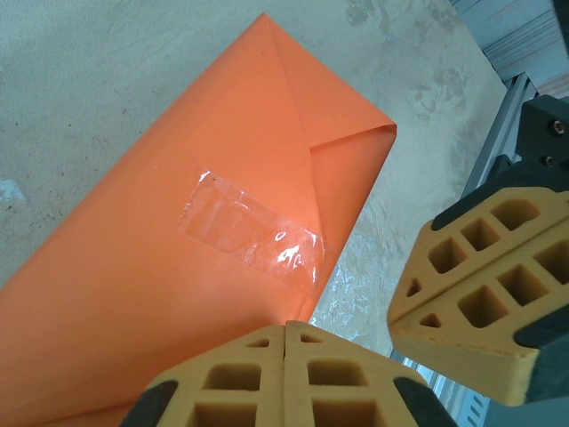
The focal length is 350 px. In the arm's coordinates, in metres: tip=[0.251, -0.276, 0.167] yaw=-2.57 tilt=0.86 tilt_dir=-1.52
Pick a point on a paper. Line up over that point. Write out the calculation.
Paper: at (161, 268)
Where the gripper would land: (164, 317)
Error right in the image ≈ -0.033 m
Error up in the image ≈ 0.017 m
Image right, in the arm's axes = (cos(yaw), sin(yaw)) = (cos(-2.57), sin(-2.57)) = (-0.841, -0.541)
Image up, in the arm's axes = (-sin(yaw), cos(yaw)) = (0.541, -0.841)
Move = error right × image right + error up × image up = -0.033 × (-0.841, -0.541) + 0.017 × (0.541, -0.841) = (0.037, 0.004) m
New position = tip + move = (0.251, -0.276) + (0.037, 0.004) = (0.288, -0.272) m
Length of the move = √(0.037² + 0.004²) = 0.037 m
Lined up already (within 0.02 m)? 0.037 ≥ 0.02, so no
